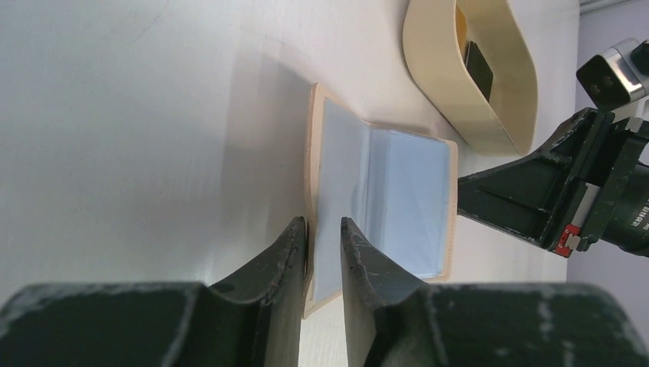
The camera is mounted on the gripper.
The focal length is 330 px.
Taking depth into account, what's the distance between the spot at x=308, y=297 and the spot at x=494, y=194? about 17.1 cm
Depth estimate for the spot at x=350, y=85, please. about 20.2 cm
Tell me how far into the scene the spot at x=371, y=250 sits, measured from the camera. about 10.2 cm
Tell me the distance from the viewpoint to the spot at x=203, y=53. about 13.9 cm
What's the distance to the spot at x=308, y=297 from the camera position? about 14.2 cm
What's the depth to the spot at x=494, y=194? about 24.2 cm
Guess how far the spot at x=543, y=280 is from the lens. about 53.4 cm
